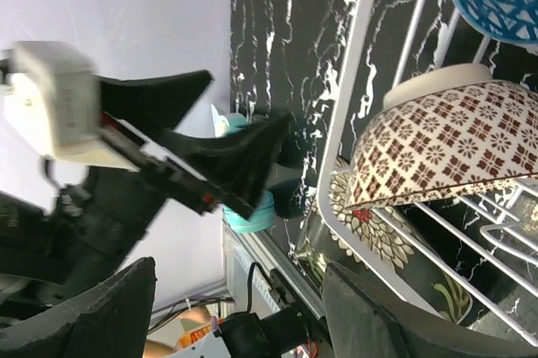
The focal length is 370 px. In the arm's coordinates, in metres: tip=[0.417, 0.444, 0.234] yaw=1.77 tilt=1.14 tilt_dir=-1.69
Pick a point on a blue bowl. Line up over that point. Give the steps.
Blue bowl: at (500, 9)
Going straight down, the gripper lands at: (389, 211)
Gap right in the image ≈ -0.008 m, after correcting for the viewing angle (in raw pixels, the point is right of the landing spot)
Gap up in the image ≈ 0.083 m
Image right, in the arm's axes = (cos(yaw), sin(yaw)) = (cos(1.77), sin(1.77)) = (-0.198, 0.980)
Image up, in the arm's axes = (-sin(yaw), cos(yaw)) = (-0.980, -0.198)
Move = gap right × image right + gap up × image up = -0.008 × (-0.198, 0.980) + 0.083 × (-0.980, -0.198) = (-0.080, -0.024) m
Target = tip + move = (0.417, 0.444) + (-0.080, -0.024) = (0.337, 0.420) m
Distance to move = √((-0.080)² + (-0.024)²) = 0.084 m
Lined up to begin with (within 0.02 m)? 0.084 ≥ 0.02, so no
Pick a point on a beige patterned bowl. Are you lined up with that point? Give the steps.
Beige patterned bowl: at (460, 141)
Going straight down, the gripper lands at: (389, 211)
Gap right in the image ≈ 0.013 m
Gap up in the image ≈ 0.037 m
Image right, in the arm's axes = (cos(yaw), sin(yaw)) = (cos(1.77), sin(1.77)) = (-0.198, 0.980)
Image up, in the arm's axes = (-sin(yaw), cos(yaw)) = (-0.980, -0.198)
Move = gap right × image right + gap up × image up = 0.013 × (-0.198, 0.980) + 0.037 × (-0.980, -0.198) = (-0.039, 0.005) m
Target = tip + move = (0.417, 0.444) + (-0.039, 0.005) = (0.378, 0.449) m
Distance to move = √((-0.039)² + 0.005²) = 0.039 m
Lined up (within 0.02 m)? 0.039 ≥ 0.02, so no
